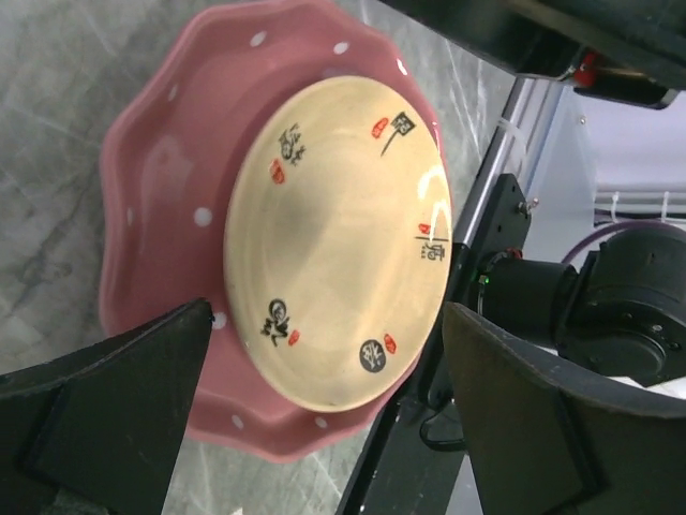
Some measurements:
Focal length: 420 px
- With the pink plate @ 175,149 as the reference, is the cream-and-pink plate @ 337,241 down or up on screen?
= down
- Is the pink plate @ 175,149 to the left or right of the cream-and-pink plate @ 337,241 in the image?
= left
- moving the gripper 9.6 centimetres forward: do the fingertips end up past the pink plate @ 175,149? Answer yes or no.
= Yes.
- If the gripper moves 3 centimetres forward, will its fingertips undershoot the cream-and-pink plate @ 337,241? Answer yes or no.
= Yes.
